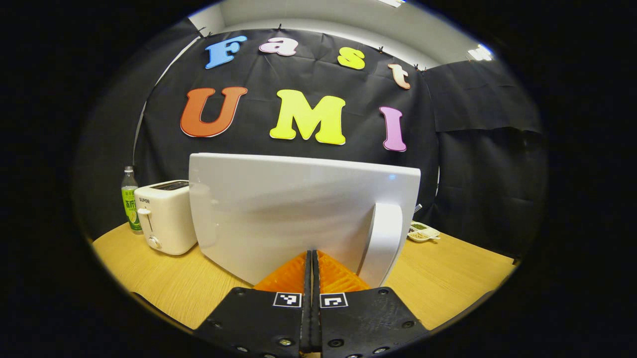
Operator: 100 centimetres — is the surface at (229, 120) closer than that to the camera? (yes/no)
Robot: Yes.
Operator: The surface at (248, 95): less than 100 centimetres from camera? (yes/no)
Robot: Yes.
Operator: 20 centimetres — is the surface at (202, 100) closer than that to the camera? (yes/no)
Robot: No.
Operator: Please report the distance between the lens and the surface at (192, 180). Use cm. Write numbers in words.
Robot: Nineteen centimetres.
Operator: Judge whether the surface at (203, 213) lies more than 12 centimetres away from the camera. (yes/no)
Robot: Yes.
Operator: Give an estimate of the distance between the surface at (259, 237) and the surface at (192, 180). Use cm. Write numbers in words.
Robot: Fifteen centimetres.
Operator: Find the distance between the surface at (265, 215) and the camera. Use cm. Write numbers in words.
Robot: Fifteen centimetres.
